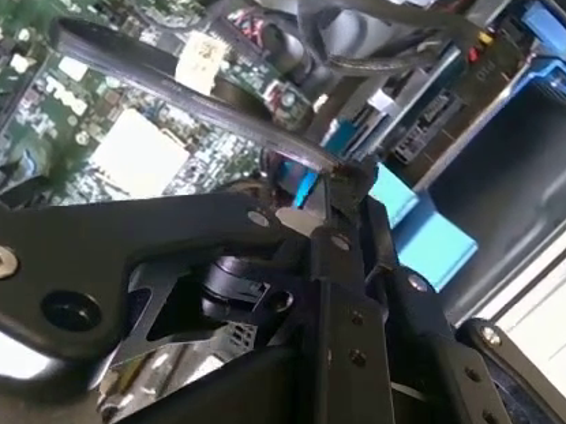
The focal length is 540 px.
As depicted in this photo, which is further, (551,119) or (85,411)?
(551,119)

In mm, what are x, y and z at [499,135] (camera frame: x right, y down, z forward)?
(122, -43, 296)

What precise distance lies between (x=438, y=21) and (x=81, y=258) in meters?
0.13

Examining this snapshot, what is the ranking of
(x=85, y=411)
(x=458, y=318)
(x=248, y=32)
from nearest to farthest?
(x=85, y=411), (x=458, y=318), (x=248, y=32)

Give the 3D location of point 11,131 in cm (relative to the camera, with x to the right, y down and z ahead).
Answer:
(-16.3, -4.8, 34.0)

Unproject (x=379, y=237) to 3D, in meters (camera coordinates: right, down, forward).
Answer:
(0.024, 0.007, 0.133)

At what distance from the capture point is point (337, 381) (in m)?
0.07

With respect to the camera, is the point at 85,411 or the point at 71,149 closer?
the point at 85,411

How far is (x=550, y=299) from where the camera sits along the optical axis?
14.25 inches

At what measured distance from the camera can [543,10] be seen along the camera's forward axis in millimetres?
168

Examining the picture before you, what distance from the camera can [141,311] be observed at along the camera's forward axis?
0.304 feet

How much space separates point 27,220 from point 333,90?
16.0 cm

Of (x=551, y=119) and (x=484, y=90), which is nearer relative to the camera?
(x=484, y=90)

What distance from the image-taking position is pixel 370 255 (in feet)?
0.42

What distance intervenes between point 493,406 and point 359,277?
1.44 inches

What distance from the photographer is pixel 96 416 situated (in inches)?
2.78

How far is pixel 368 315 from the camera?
93 millimetres

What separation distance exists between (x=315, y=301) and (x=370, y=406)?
2.4 centimetres

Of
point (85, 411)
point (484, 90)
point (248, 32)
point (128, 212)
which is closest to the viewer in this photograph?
point (85, 411)

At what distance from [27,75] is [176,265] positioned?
27.5cm

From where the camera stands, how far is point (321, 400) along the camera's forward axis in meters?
0.07

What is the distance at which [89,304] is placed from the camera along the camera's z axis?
74 millimetres

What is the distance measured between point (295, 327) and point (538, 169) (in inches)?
7.14
